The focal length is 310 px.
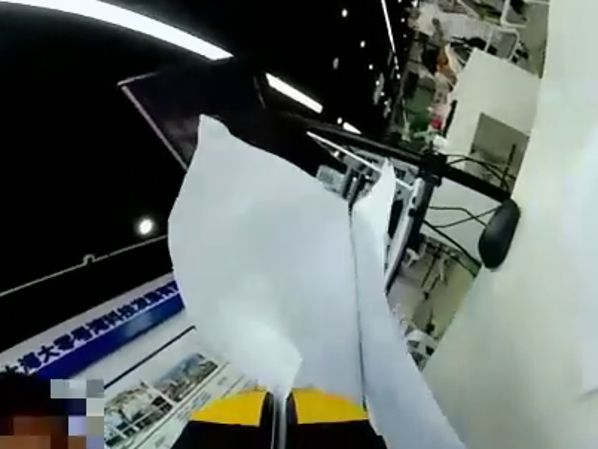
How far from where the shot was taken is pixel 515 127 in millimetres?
1437

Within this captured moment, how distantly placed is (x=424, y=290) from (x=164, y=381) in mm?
3343

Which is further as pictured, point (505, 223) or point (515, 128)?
point (515, 128)

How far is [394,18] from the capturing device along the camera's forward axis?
482.3cm

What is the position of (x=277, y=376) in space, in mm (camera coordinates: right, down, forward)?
(-8, 62, 117)

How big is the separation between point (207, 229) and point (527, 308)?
299mm

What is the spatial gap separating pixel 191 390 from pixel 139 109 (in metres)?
1.523

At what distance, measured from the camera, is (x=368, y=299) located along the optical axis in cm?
14.2

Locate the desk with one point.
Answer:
(557, 119)

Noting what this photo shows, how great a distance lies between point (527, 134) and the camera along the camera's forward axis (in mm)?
1415

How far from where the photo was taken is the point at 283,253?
0.142m

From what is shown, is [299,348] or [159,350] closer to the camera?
[299,348]

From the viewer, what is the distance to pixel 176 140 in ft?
2.703

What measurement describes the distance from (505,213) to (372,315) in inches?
13.23

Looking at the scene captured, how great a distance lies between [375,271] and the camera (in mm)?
147

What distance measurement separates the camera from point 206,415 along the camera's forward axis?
0.081 metres

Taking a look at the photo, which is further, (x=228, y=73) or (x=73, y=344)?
(x=73, y=344)

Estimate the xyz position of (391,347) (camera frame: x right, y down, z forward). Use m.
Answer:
(0.044, 0.056, 0.133)
